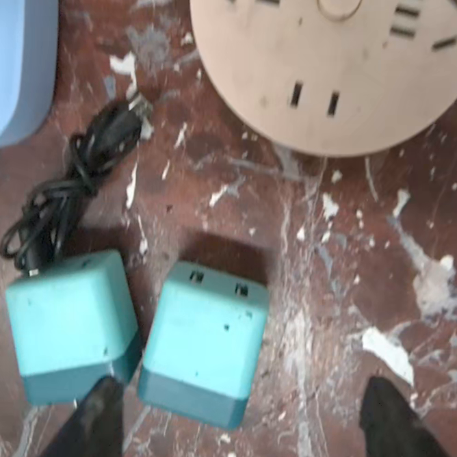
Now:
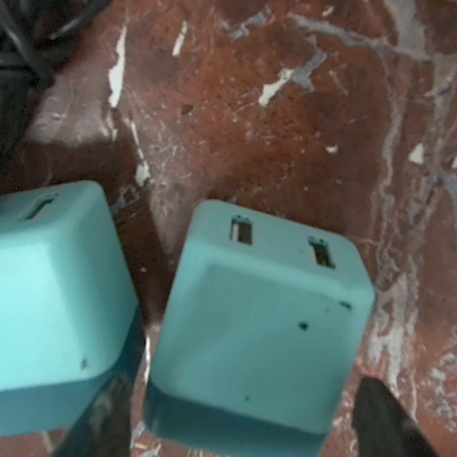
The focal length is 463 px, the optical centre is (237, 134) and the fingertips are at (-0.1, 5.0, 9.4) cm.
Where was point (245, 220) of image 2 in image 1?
[200, 272]
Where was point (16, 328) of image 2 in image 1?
[70, 330]
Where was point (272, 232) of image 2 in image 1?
[215, 278]
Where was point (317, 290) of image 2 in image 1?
[237, 308]
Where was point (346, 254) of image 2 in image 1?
[257, 290]
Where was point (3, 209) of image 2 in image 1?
[66, 264]
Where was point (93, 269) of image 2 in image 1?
[114, 296]
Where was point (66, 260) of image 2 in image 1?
[101, 290]
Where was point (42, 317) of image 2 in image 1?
[86, 323]
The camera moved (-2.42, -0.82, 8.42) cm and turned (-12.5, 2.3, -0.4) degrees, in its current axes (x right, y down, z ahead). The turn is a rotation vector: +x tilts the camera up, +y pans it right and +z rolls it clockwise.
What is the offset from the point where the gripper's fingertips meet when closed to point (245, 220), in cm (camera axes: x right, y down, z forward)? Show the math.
Match in image 1: (200, 272)
Lens distortion: small
Corrected for the turn = (200, 272) rotated by (12.5, -2.3, 0.4) degrees = (182, 167)
Disparity in x = 182 - 245 = -63 px
Pixels from centre = 182 - 237 = -55 px
Depth = (focal length · move right - pixels from centre · move ahead) / disparity = (463 · (-2.42) - (-55) · 8.42) / (-63) = (-1120.46 - (-463.1)) / (-63) = -657.36 / (-63) = 10.4 cm
Right of the camera = (x - centre x) · depth / focal length = (245 - 237) · 10.4 / 463 = 0.2 cm
Down from the camera = (y - centre y) · depth / focal length = (220 - 134) · 10.4 / 463 = 1.9 cm
Offset = (right, down, depth) - fingertips = (0.2, 1.9, 10.4) - (-0.1, 5.0, 9.4) = (0.3, -3.1, 1.0) cm
Between the fingers? no
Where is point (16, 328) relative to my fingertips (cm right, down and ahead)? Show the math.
Match in image 1: (70, 330)
Lens distortion: small, but non-square pixels can throw off triangulation
Estimated depth ≈ 9.3 cm
Right of the camera ≈ -4.4 cm
Down from the camera ≈ 3.6 cm
Offset = (right, down, depth) - fingertips = (-4.4, 3.6, 9.3) - (-0.1, 5.0, 9.4) = (-4.3, -1.4, -0.1) cm
Between the fingers? maybe
